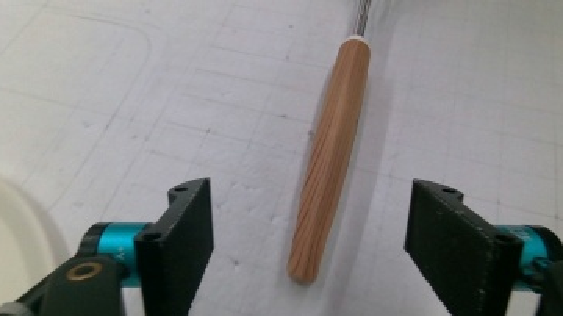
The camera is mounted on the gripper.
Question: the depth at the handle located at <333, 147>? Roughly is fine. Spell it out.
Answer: six inches

